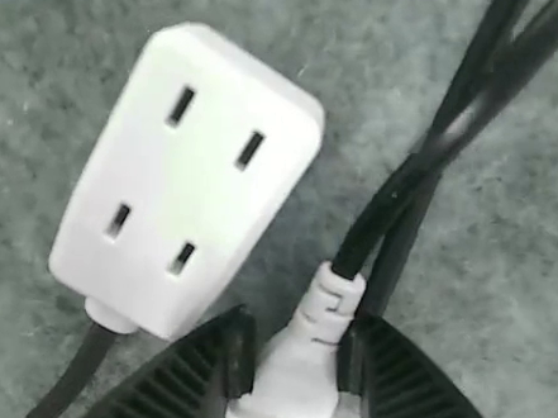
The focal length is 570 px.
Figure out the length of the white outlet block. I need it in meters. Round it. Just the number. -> 0.05
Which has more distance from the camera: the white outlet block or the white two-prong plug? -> white two-prong plug
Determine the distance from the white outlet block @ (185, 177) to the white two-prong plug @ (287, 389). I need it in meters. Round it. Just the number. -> 0.05
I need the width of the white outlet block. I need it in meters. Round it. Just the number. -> 0.03
